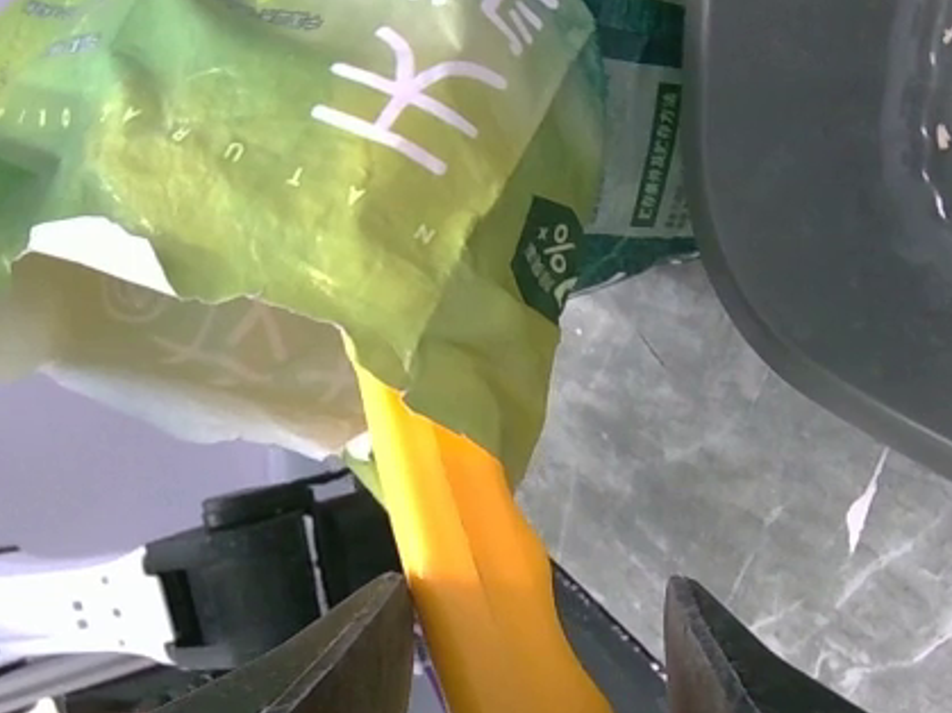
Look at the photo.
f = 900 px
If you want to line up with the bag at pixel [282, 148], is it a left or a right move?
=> Left
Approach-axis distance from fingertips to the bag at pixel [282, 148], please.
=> About 78 mm
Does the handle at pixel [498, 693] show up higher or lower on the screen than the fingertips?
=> Lower
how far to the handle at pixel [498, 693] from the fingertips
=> About 21 mm
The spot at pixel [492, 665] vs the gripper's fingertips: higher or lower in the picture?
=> Lower
